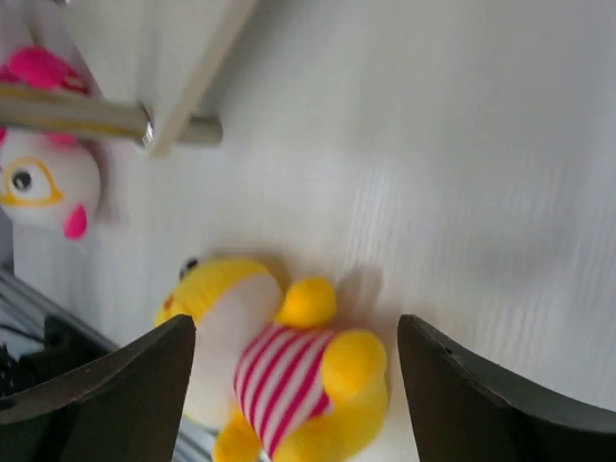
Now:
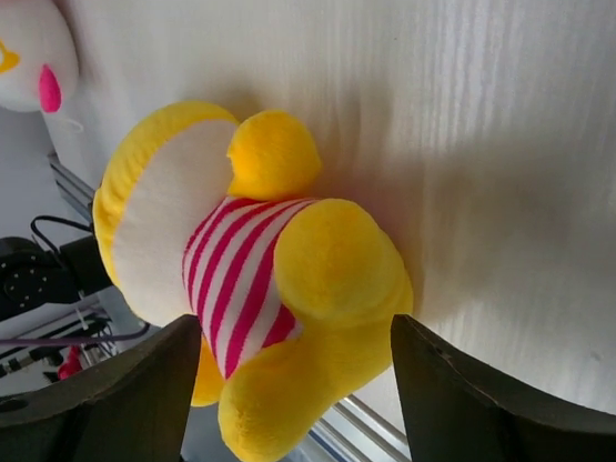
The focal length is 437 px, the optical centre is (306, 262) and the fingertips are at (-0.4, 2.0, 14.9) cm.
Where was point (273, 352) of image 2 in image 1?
[315, 423]
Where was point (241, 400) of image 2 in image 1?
[302, 449]
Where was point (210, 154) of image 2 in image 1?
[261, 295]
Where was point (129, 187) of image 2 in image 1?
[203, 310]
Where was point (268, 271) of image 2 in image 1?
[314, 372]
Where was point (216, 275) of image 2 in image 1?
[274, 373]
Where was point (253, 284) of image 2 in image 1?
[304, 380]
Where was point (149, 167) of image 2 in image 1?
[222, 298]
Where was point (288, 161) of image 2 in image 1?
[322, 306]
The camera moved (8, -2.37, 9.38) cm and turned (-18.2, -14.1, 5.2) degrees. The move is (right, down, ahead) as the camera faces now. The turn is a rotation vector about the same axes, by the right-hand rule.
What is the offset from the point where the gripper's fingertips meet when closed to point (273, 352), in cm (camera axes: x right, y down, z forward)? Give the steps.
Same point in image 1: (315, 423)
Lens distortion: small
Without the rotation = (315, 423) rotated by (18.2, 14.1, -5.2) degrees = (430, 274)
Shift in x = 430 - 273 = 157 px
Pixels from centre = 430 - 306 = 124 px
Depth = (focal length * move right - pixels from centre * move ahead) / shift = (437 * 8 - 124 * 9.38) / 157 = (3496 - 1163.12) / 157 = 2332.88 / 157 = 14.9 cm
Right of the camera = (x - centre x) * depth / focal length = (273 - 306) * 14.9 / 437 = -1.1 cm
Down from the camera = (y - centre y) * depth / focal length = (352 - 262) * 14.9 / 437 = 3.1 cm
From the fingertips = (right, down, depth) - fingertips = (-1.1, 3.1, 14.9) - (-0.4, 2.0, 14.9) = (-0.7, 1.1, 0.0) cm
Between the fingers? yes
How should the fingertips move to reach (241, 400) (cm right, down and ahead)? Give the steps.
Same point in image 1: (302, 449)
Lens distortion: small
Without the rotation = (302, 449) rotated by (18.2, 14.1, -5.2) degrees = (419, 298)
Shift in x = 419 - 241 = 178 px
Pixels from centre = 419 - 306 = 113 px
Depth = (focal length * move right - pixels from centre * move ahead) / shift = (437 * 8 - 113 * 9.38) / 178 = (3496 - 1059.94) / 178 = 2436.06 / 178 = 13.7 cm
Right of the camera = (x - centre x) * depth / focal length = (241 - 306) * 13.7 / 437 = -2.0 cm
Down from the camera = (y - centre y) * depth / focal length = (400 - 262) * 13.7 / 437 = 4.3 cm
From the fingertips = (right, down, depth) - fingertips = (-2.0, 4.3, 13.7) - (-0.4, 2.0, 14.9) = (-1.6, 2.3, -1.2) cm
Between the fingers? maybe
